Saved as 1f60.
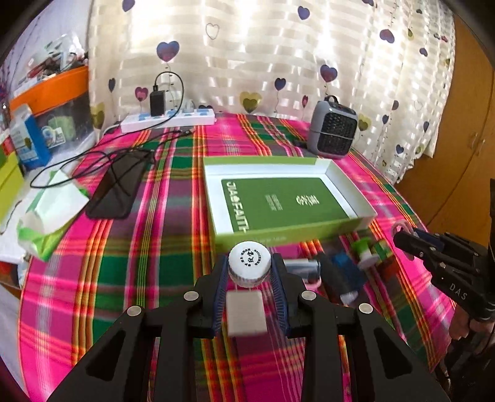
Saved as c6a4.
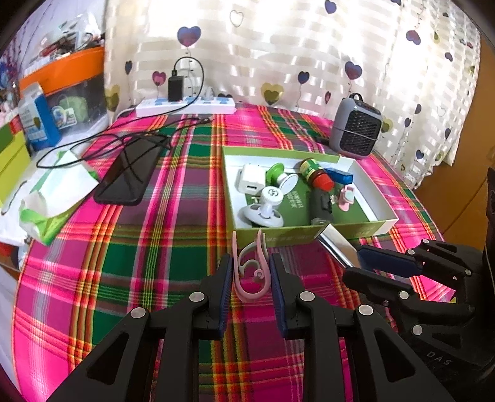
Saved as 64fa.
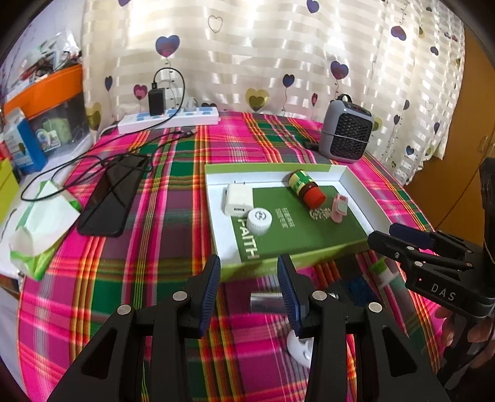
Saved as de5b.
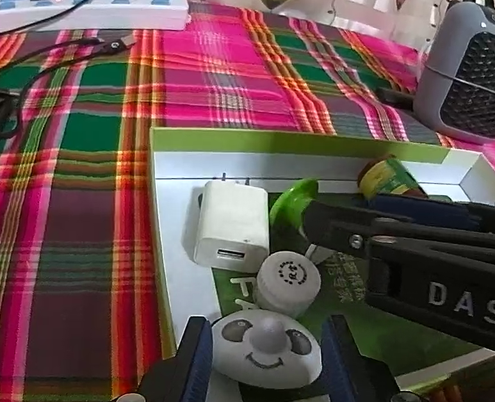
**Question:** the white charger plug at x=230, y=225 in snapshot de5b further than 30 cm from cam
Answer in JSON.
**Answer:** {"answer": false}

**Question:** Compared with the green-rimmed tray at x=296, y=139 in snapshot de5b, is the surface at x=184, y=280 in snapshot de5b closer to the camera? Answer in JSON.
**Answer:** {"answer": true}

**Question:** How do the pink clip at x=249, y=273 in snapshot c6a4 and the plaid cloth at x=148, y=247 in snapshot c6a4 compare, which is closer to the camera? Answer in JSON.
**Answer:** {"answer": "pink clip"}

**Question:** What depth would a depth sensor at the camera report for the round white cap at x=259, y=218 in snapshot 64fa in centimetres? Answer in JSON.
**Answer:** {"answer_cm": 21}

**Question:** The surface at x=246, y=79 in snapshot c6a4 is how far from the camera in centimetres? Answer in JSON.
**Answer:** {"answer_cm": 48}

